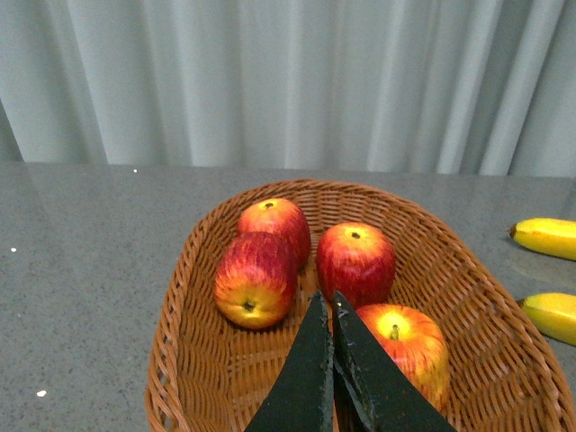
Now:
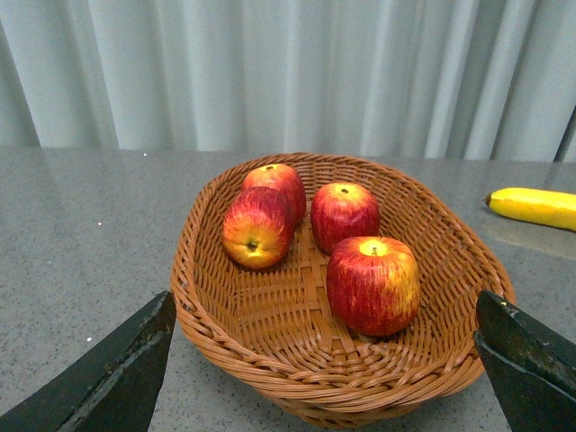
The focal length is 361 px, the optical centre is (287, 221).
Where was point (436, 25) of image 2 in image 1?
[452, 29]
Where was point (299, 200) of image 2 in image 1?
[302, 242]
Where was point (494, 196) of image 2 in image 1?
[520, 228]
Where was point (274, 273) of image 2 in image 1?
[275, 332]
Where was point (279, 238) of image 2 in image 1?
[280, 299]
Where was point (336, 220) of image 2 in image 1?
[346, 273]
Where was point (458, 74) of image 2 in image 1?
[476, 83]
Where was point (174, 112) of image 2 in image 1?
[166, 124]
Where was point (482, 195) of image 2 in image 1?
[505, 223]
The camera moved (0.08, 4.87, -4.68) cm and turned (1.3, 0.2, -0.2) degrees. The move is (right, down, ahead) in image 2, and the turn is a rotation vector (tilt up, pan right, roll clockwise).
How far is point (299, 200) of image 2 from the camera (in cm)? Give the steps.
Same point in image 1: (302, 242)
Lens distortion: small
Without the rotation = (302, 242) rotated by (-1.3, -0.2, 0.2) degrees = (301, 250)
Shift in y = 250 - 200 = 50 px
Pixels from centre = 250 - 221 = 29 px
Depth = (focal length × move down - pixels from centre × move ahead) / shift = (361 × 4.87 - 29 × (-4.68)) / 50 = (1758.07 - (-135.72)) / 50 = 1893.79 / 50 = 37.9 cm
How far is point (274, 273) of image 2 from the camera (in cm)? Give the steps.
Same point in image 1: (275, 332)
Lens distortion: small
Without the rotation = (275, 332) rotated by (-1.3, -0.2, 0.2) degrees = (273, 341)
Shift in y = 341 - 273 = 68 px
Pixels from centre = 341 - 221 = 120 px
Depth = (focal length × move down - pixels from centre × move ahead) / shift = (361 × 4.87 - 120 × (-4.68)) / 68 = (1758.07 - (-561.6)) / 68 = 2319.67 / 68 = 34.1 cm
